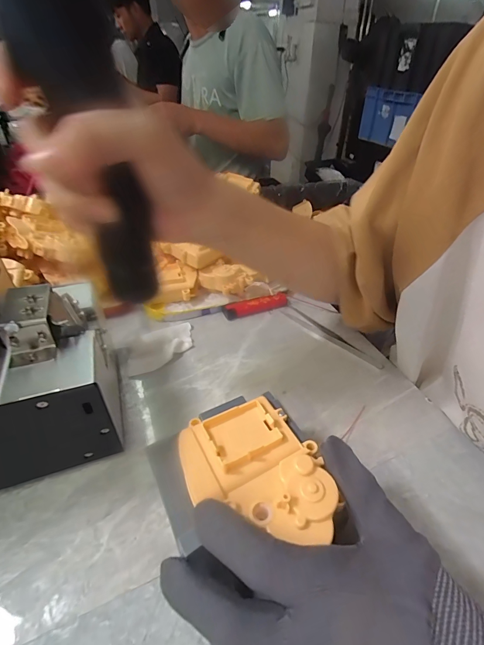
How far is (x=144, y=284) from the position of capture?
22.0cm

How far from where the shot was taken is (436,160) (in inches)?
7.87

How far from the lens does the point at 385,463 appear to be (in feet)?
0.82

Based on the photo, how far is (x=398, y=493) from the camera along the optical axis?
0.23m

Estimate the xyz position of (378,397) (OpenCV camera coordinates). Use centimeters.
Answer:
(12.8, 7.0, 30.0)

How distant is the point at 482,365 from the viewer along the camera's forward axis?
215mm

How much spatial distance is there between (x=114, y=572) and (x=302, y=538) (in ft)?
0.40

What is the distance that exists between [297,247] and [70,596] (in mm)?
270

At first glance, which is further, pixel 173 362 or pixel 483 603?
pixel 173 362

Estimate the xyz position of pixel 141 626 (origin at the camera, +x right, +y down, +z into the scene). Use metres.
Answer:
(-0.053, 0.164, 0.183)

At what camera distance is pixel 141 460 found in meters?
0.26

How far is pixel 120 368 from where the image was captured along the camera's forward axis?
332 millimetres

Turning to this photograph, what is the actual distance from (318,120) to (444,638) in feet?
8.83

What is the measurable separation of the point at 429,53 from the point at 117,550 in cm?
196.9

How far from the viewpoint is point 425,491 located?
23.1 centimetres

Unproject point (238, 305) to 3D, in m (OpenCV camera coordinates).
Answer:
(-0.003, -0.019, 0.397)

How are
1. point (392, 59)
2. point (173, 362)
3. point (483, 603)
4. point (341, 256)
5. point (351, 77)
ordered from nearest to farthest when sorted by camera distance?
point (483, 603) < point (341, 256) < point (173, 362) < point (392, 59) < point (351, 77)

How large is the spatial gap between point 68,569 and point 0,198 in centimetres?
40.5

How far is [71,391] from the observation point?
20.9 centimetres

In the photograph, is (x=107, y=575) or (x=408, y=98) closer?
(x=107, y=575)

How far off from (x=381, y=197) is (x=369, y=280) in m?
0.07

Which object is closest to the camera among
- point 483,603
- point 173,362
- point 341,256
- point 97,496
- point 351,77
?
point 483,603

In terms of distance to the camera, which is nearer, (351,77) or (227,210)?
(227,210)
